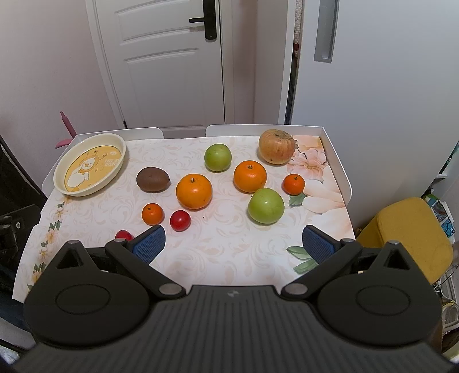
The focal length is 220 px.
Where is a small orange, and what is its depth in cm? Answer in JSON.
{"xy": [249, 179], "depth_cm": 35.7}
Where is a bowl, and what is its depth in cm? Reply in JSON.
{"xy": [93, 162], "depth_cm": 43.9}
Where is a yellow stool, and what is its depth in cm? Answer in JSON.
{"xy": [408, 222], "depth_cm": 66.5}
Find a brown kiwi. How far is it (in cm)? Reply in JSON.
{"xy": [152, 179], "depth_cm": 36.6}
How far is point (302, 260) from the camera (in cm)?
28.6
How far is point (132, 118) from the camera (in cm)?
141.1
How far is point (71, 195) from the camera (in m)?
0.34
